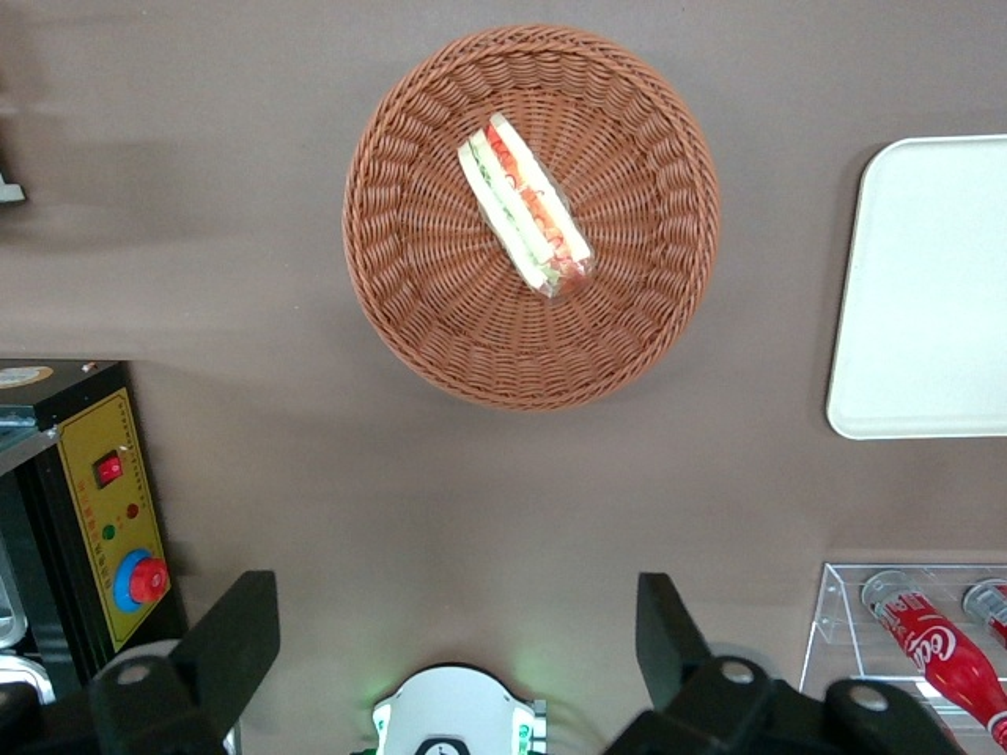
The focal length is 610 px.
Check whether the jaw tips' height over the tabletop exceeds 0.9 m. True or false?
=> False
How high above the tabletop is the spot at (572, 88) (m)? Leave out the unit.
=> 0.021
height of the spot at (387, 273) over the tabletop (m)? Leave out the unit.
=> 0.033
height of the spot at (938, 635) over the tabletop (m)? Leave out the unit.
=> 0.101
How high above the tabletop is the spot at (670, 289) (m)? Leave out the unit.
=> 0.040
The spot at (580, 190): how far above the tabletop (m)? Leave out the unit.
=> 0.016
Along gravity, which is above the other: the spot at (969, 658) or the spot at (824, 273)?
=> spot at (969, 658)
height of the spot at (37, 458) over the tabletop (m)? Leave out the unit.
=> 0.122
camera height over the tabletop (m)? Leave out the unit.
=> 0.541
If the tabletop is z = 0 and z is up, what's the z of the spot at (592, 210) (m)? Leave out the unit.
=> 0.016
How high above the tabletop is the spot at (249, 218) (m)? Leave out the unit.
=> 0.000
